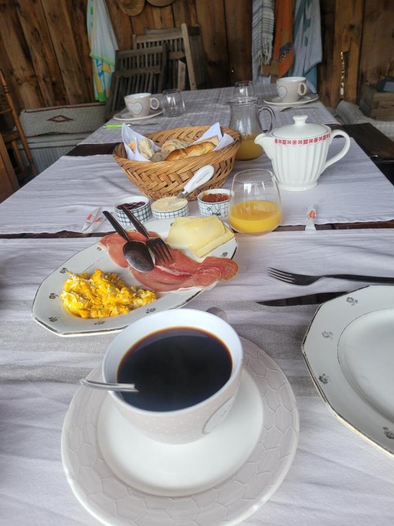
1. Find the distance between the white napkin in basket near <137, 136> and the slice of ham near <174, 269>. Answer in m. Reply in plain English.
The actual distance between the white napkin in basket near <137, 136> and the slice of ham near <174, 269> is close to 0.41 m.
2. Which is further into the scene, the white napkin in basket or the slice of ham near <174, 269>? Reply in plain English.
Measured from the camera, the farther of the white napkin in basket and the slice of ham near <174, 269> is the white napkin in basket.
